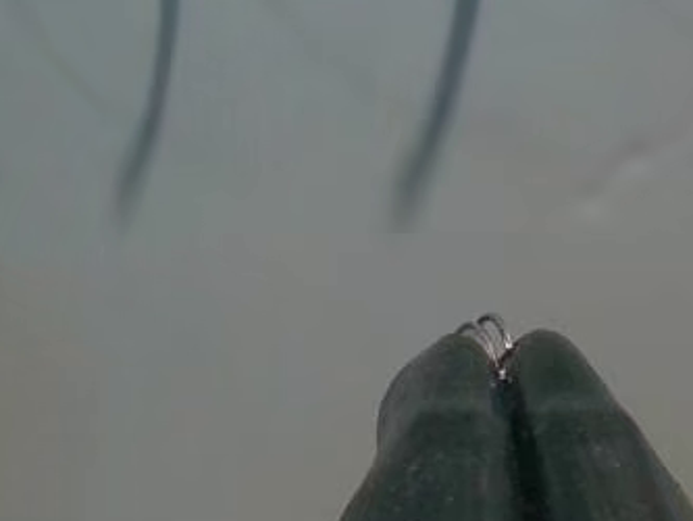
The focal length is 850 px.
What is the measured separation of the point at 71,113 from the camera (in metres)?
0.174

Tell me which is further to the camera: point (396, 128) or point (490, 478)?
point (396, 128)

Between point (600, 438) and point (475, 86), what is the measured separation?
0.076 meters

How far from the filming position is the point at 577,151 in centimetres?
12.5

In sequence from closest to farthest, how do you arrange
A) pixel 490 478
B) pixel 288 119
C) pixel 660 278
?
pixel 490 478 < pixel 660 278 < pixel 288 119

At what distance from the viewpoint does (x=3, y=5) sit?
182mm

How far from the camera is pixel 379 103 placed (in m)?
0.140

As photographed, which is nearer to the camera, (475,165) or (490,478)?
(490,478)

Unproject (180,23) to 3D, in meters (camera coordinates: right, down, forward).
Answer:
(-0.030, -0.042, 0.160)

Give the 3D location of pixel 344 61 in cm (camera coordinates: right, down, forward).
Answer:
(0.0, -3.3, 14.3)

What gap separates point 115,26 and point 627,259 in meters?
0.105

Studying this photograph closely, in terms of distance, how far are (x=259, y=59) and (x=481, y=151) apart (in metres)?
0.045

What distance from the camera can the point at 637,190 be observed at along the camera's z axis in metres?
0.121

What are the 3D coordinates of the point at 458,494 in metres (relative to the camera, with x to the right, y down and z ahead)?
(0.009, 0.018, 0.063)

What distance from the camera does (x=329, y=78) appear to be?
0.145 m

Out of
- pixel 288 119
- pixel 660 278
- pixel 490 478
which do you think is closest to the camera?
pixel 490 478

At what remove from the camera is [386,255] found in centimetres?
14.0

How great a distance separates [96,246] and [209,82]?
4.0 centimetres

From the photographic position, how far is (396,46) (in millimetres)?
138

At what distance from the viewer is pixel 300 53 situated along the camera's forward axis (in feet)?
0.484
